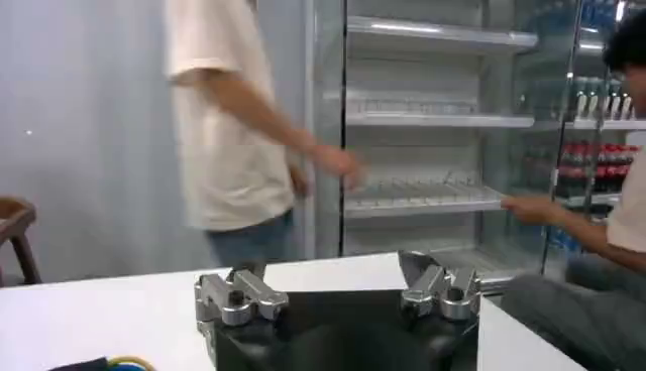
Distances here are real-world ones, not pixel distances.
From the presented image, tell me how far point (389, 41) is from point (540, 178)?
0.990m

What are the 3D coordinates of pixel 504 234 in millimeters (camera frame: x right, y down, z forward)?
(969, 232, 1818)

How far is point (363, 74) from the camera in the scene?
5.544 ft

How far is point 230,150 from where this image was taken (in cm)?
79.6

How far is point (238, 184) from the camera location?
819mm

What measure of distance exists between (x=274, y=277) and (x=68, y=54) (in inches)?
67.00

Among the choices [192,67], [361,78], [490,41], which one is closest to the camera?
[192,67]

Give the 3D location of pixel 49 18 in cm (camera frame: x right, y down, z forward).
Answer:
(-128.4, -80.3, 153.5)

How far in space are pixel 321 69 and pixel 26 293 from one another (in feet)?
4.191

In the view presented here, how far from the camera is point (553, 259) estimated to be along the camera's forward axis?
1.620m

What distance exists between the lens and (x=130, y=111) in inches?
65.84

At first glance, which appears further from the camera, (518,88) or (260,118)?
(518,88)

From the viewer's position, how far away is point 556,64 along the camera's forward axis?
151.7 cm

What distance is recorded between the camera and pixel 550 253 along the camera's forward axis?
1628 millimetres

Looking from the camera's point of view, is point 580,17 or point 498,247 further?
point 498,247

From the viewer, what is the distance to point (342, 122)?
117.5 centimetres

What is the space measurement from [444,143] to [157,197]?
1559 millimetres

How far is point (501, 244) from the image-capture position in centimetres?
184.3

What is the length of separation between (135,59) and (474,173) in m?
1.882

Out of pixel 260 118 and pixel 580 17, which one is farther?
pixel 580 17

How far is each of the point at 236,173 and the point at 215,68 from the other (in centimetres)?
24.5

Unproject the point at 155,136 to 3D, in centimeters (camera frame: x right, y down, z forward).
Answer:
(-88.4, -28.6, 171.8)

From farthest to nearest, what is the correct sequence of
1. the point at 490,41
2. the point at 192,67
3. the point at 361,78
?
the point at 361,78 → the point at 490,41 → the point at 192,67
